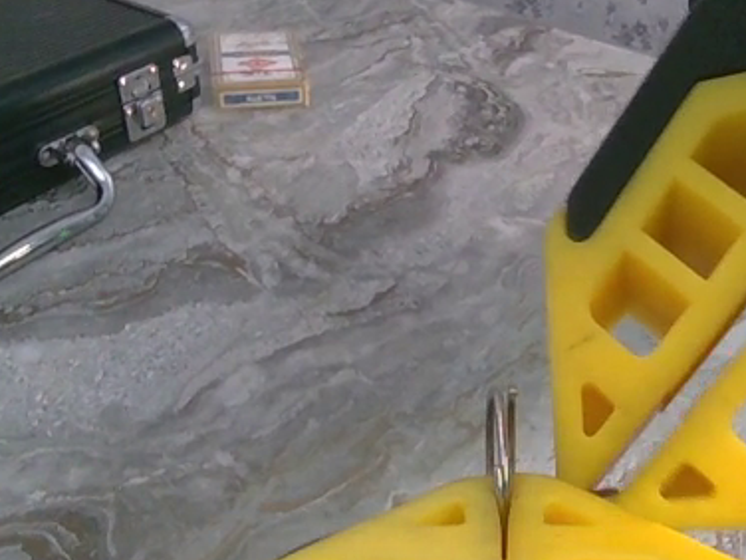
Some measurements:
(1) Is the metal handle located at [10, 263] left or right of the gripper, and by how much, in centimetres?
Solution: I'd say 22.9 cm left.
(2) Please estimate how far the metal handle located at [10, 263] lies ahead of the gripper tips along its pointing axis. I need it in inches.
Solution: 9.9 in forward.
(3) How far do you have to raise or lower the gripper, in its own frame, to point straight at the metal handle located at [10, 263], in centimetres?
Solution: Move 10.0 cm down.
